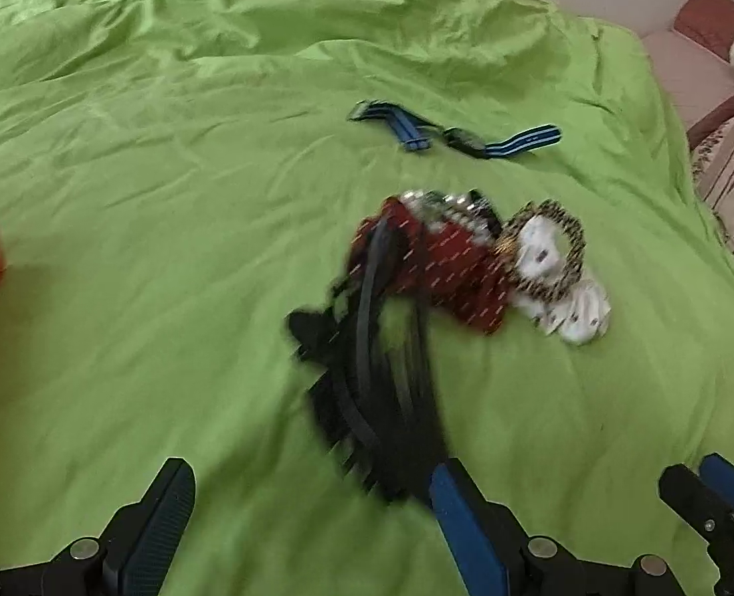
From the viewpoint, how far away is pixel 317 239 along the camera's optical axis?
0.704 feet

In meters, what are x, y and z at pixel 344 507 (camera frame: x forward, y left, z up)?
(0.132, 0.006, -0.073)

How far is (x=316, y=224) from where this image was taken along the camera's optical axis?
0.730 ft

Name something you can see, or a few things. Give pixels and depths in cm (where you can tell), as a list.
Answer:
- pearl bracelet [442,208]
- leopard scrunchie [553,245]: 21.9 cm
- red scrunchie [452,271]: 18.2 cm
- blue striped watch [459,138]: 37.3 cm
- black toothed headband [372,378]
- white scrunchie [576,308]: 22.3 cm

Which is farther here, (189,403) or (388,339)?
(388,339)

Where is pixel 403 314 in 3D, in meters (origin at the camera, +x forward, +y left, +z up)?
(0.196, -0.018, -0.007)

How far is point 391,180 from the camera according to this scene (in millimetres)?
277

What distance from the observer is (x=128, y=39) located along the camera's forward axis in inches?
13.25

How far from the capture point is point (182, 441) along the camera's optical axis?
0.418ft

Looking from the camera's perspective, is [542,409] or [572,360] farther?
[572,360]

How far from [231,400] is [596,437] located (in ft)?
0.614

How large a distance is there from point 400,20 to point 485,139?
0.166 meters

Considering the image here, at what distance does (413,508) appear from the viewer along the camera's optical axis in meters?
0.139

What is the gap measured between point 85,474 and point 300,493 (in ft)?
0.254

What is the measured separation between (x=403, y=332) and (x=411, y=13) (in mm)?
395

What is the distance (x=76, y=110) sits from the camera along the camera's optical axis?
0.254 metres

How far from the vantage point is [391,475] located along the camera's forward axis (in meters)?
0.135

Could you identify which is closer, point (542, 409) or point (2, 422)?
point (2, 422)
